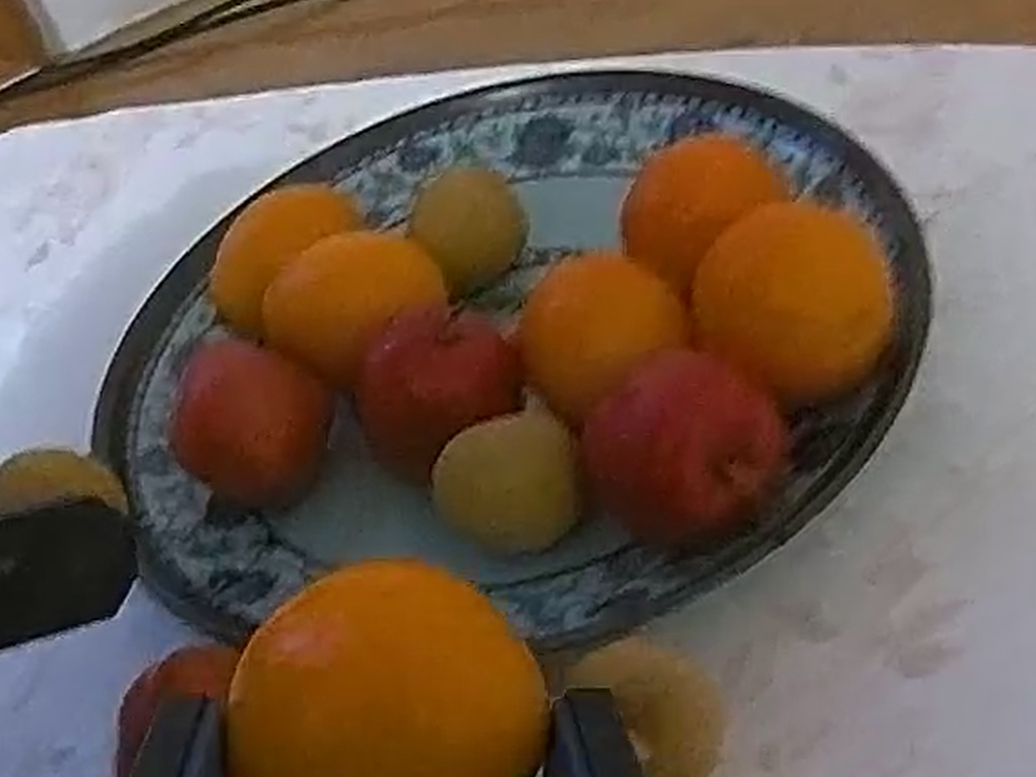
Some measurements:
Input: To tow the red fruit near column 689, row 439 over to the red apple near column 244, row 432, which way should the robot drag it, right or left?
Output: left
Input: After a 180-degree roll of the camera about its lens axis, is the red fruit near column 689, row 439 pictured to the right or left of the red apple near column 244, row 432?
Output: left
